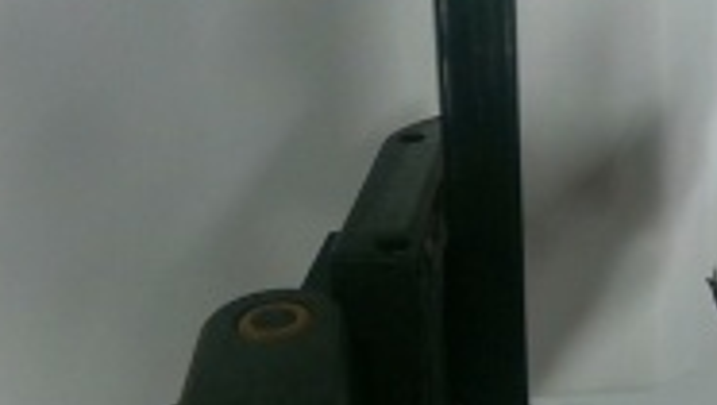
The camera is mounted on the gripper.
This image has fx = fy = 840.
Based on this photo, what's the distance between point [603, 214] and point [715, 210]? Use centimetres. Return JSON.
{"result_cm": 2.0}
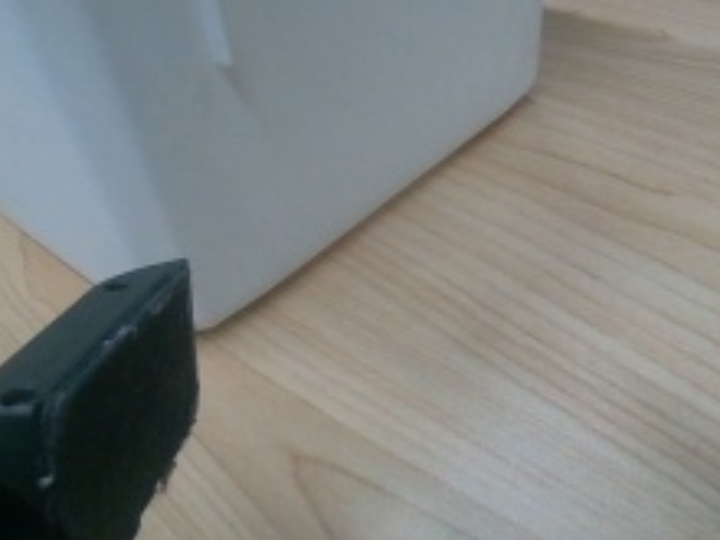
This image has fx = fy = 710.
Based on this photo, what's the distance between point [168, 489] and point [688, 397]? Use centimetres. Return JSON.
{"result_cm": 11.1}
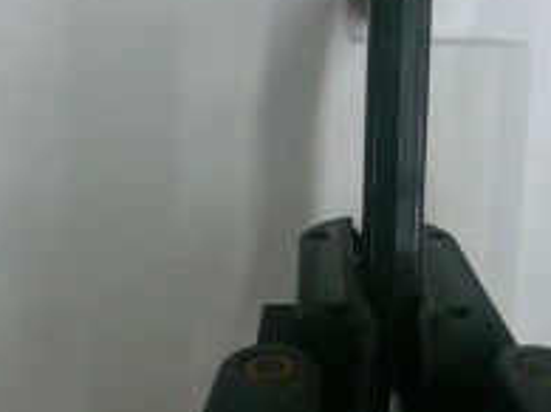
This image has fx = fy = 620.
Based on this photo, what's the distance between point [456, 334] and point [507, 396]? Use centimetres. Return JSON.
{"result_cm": 1.1}
